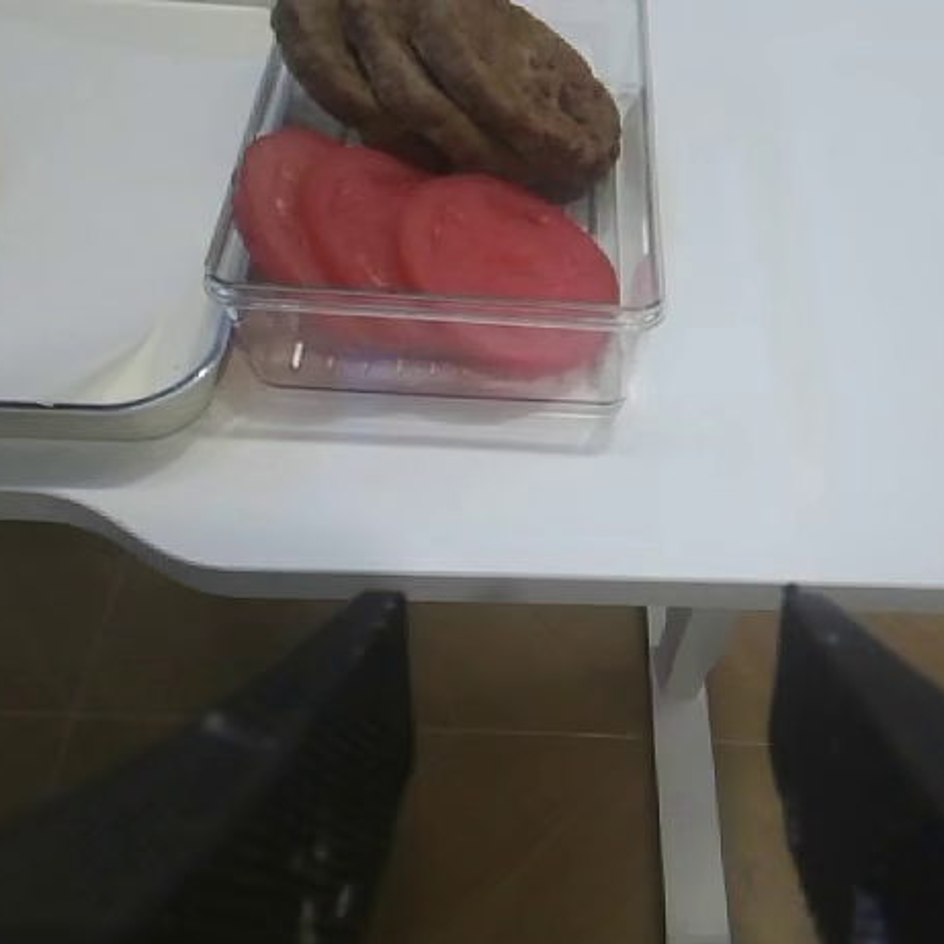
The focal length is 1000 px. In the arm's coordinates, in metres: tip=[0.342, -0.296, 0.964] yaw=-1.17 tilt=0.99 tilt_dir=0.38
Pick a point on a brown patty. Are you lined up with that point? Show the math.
Brown patty: pixel (504, 66)
Spot straight below the gripper: (571, 915)
Offset right in the picture ≈ -0.030 m
Offset up in the picture ≈ 0.275 m
Picture right, in the arm's axes = (cos(yaw), sin(yaw)) = (cos(-1.17), sin(-1.17)) = (0.390, -0.921)
Picture up, in the arm's axes = (-sin(yaw), cos(yaw)) = (0.921, 0.390)
Move = offset right × picture right + offset up × picture up = -0.030 × (0.390, -0.921) + 0.275 × (0.921, 0.390) = (0.242, 0.135) m
Target = tip + move = (0.342, -0.296) + (0.242, 0.135) = (0.584, -0.161) m
Distance to move = √(0.242² + 0.135²) = 0.277 m
Lined up (within 0.02 m)? 0.277 ≥ 0.02, so no
